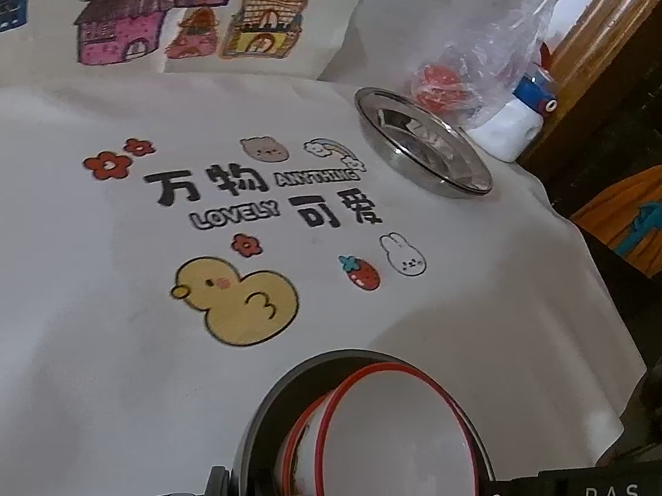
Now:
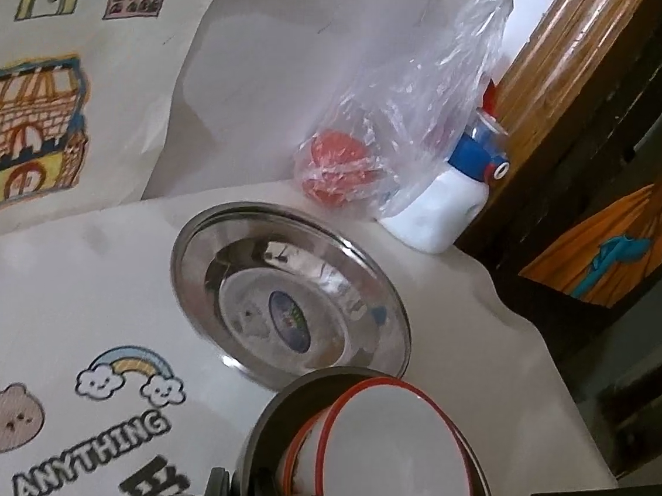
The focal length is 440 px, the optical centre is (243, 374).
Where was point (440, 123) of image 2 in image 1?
[510, 64]
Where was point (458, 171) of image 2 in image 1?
[520, 101]
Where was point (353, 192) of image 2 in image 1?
[451, 104]
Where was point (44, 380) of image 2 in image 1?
[284, 139]
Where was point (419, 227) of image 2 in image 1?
[494, 138]
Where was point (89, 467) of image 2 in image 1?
[318, 181]
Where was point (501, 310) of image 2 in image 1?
[550, 208]
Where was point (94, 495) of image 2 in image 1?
[323, 192]
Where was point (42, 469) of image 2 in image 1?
[291, 174]
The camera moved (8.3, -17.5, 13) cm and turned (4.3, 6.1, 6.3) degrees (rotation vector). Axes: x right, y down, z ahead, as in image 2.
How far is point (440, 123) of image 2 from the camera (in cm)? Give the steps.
Same point in image 1: (510, 64)
Lens distortion: too large to triangulate
Estimated depth ≈ 27.9 cm
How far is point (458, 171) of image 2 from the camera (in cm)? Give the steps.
Same point in image 1: (520, 101)
Lens distortion: too large to triangulate
Estimated depth ≈ 33.8 cm
